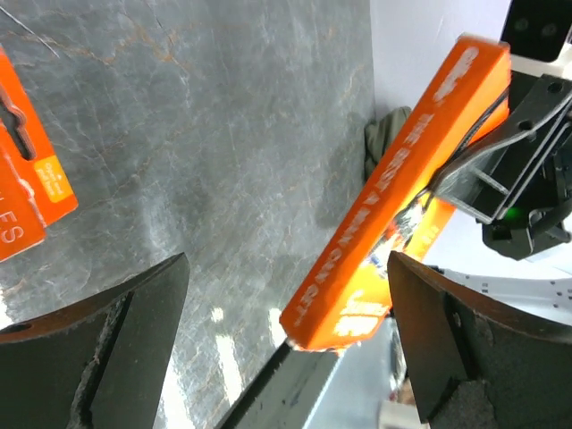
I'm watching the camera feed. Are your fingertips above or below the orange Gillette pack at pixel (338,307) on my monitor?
above
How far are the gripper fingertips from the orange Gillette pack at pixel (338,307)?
5.5 centimeters
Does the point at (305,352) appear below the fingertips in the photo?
yes
